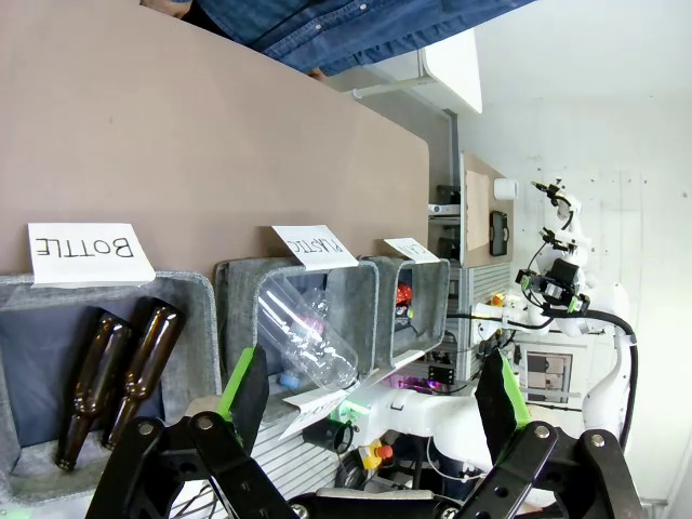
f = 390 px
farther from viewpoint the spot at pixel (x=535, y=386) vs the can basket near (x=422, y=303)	The spot at pixel (x=535, y=386).
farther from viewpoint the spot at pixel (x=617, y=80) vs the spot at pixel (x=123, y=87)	The spot at pixel (x=617, y=80).
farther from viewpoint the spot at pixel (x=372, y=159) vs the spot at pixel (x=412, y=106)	The spot at pixel (x=412, y=106).
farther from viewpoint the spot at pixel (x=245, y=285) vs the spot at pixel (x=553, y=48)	The spot at pixel (x=553, y=48).
